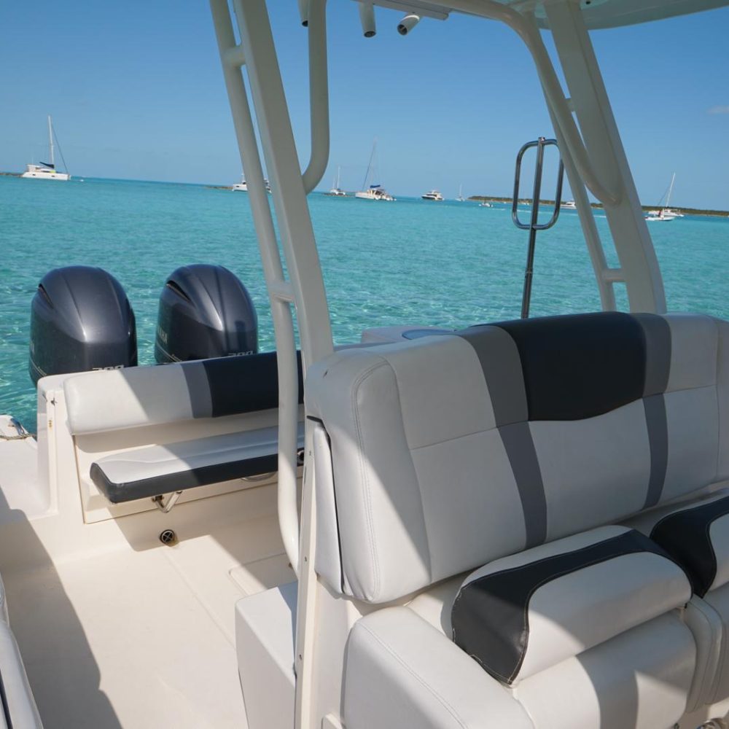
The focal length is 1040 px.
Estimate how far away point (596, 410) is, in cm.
340.7
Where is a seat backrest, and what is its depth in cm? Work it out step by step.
Pixel: (173, 391)
Edges: (68, 404), (299, 376)
Span in pixels = √((299 − 68)² + (404 − 376)²) = 233 px
Actual span ≈ 96.2 cm
Depth = focal length × actual span ÷ span in pixels = 1040 × 96.2 ÷ 233 = 429.4 cm
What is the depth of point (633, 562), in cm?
310.9
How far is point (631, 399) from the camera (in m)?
3.506
